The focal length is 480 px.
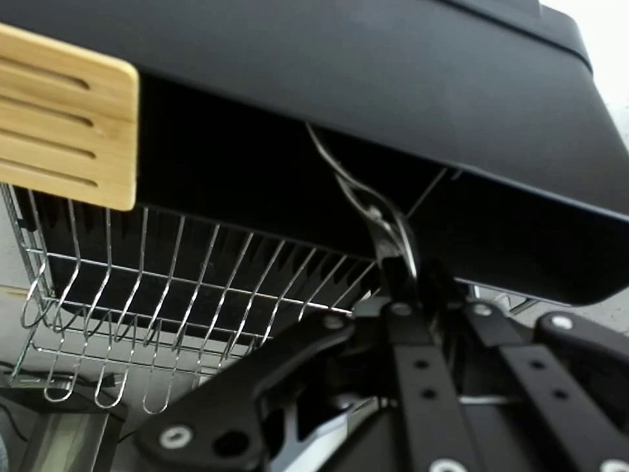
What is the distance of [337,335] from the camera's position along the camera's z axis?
0.11 metres

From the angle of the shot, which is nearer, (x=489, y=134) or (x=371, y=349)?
(x=371, y=349)

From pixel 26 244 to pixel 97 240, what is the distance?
61 mm

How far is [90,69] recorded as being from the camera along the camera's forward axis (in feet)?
0.40

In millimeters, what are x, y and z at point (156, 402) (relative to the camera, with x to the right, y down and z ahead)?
(-343, 364, 1054)

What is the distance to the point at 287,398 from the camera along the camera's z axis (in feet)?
0.33

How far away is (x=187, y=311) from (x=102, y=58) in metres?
0.35

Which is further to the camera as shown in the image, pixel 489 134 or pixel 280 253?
pixel 280 253

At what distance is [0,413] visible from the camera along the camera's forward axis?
3.624 feet

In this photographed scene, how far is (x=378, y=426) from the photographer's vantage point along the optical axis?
88mm

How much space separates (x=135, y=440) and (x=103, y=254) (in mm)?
355

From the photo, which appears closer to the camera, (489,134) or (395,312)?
(395,312)

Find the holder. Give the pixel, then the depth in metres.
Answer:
(361,79), 0.152 metres

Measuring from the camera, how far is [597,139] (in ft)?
0.60

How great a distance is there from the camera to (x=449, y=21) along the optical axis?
197 mm

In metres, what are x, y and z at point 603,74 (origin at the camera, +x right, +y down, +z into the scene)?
(0.205, -0.115, 0.337)

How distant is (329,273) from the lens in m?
0.42

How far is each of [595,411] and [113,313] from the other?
1.620 feet
